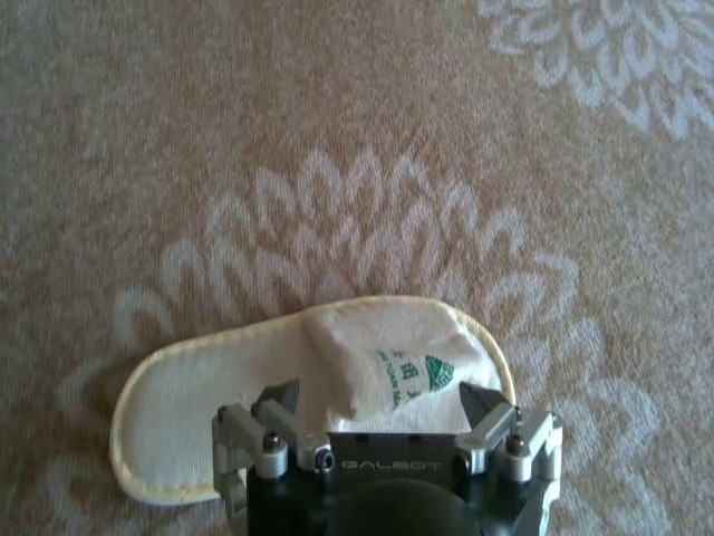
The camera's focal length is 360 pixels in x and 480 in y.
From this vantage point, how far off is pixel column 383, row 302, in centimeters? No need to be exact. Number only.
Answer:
27
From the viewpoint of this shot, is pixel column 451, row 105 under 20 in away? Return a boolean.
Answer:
True
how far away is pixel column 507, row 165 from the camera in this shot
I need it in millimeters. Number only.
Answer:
338
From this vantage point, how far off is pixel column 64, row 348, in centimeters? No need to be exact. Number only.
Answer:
27
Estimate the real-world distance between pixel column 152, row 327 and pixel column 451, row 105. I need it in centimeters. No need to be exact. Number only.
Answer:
31
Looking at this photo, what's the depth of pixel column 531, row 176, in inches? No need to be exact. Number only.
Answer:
13
